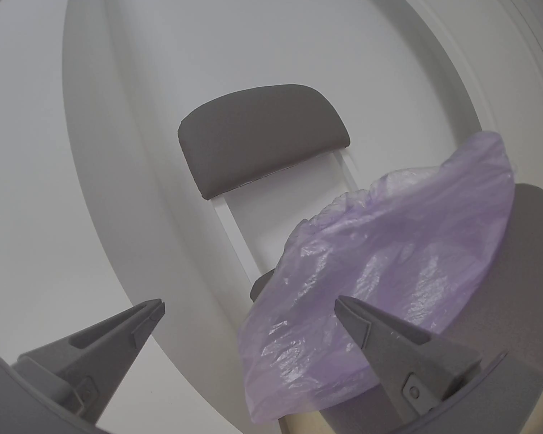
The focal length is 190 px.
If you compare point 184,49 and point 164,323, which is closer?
point 164,323

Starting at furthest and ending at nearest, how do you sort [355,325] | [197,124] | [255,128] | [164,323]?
[255,128] → [197,124] → [164,323] → [355,325]

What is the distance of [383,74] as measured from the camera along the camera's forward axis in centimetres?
54.5

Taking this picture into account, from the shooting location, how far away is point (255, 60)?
1.392ft

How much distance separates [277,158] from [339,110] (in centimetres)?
30.4

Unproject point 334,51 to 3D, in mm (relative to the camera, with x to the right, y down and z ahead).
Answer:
(234, -554, 489)

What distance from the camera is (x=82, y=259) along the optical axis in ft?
0.386

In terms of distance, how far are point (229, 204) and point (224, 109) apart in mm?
207

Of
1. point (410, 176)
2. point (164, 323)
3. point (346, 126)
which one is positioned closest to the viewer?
point (164, 323)

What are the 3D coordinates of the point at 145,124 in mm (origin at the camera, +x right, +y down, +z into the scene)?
(-303, -229, 362)

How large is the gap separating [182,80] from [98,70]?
217 mm

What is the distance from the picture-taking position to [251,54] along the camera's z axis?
42.1 centimetres

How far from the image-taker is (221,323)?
363mm

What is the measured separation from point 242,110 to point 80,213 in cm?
33.6

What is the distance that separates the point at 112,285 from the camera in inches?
5.00

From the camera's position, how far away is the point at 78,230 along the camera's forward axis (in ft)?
0.383

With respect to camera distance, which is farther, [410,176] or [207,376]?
[410,176]

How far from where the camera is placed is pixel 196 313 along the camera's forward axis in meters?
0.268

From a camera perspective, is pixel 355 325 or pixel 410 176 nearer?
pixel 355 325

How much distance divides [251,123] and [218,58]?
0.909 ft

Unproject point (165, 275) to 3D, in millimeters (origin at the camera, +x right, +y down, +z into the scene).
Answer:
(-146, 84, 229)

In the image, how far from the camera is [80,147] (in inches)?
4.95

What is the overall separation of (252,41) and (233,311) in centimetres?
76.7
